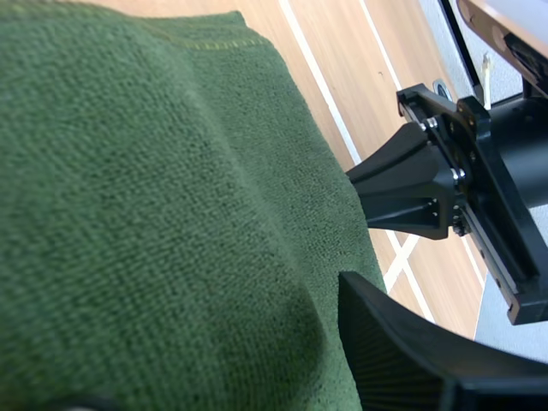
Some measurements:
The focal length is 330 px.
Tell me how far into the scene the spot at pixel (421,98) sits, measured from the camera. 0.201 metres.
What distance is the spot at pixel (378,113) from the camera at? 0.294 metres.
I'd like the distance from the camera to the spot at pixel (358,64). 0.287 metres.
